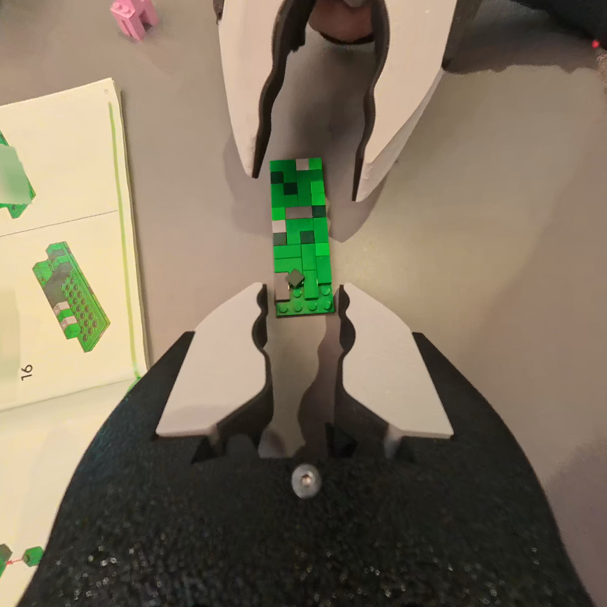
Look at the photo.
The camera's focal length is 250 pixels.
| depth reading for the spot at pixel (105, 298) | 146 mm |
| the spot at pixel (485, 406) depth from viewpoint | 68 mm |
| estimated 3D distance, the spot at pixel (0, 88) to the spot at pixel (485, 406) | 336 mm |
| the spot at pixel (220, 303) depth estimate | 147 mm |
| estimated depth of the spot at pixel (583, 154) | 162 mm |
